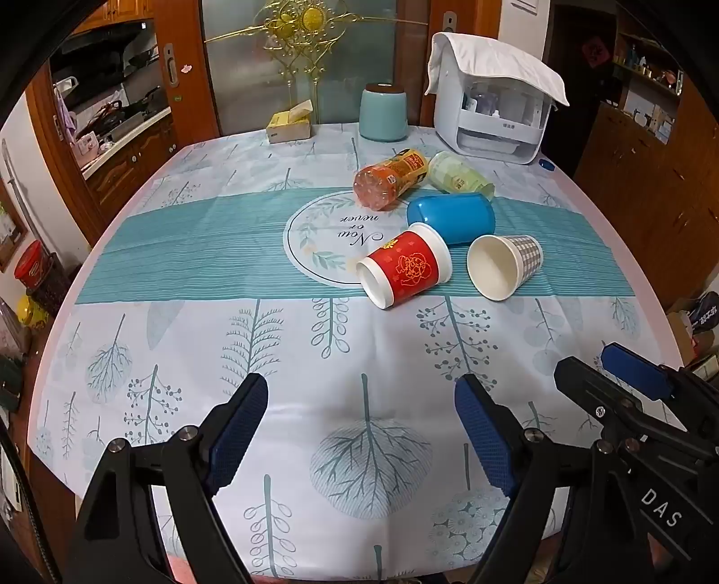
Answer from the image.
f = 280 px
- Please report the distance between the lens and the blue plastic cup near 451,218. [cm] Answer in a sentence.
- Relative to the camera, the blue plastic cup near 451,218 sits at a depth of 30.5 cm.
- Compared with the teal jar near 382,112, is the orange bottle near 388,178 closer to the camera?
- yes
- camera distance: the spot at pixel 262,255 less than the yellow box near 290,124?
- yes
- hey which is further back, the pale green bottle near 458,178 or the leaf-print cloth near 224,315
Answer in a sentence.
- Of the pale green bottle near 458,178 and the leaf-print cloth near 224,315, the more distant from the viewpoint is the pale green bottle.
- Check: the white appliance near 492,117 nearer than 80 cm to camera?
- yes
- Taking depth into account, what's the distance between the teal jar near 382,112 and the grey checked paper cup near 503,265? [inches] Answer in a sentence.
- The distance separating the teal jar near 382,112 and the grey checked paper cup near 503,265 is roughly 17.5 in.
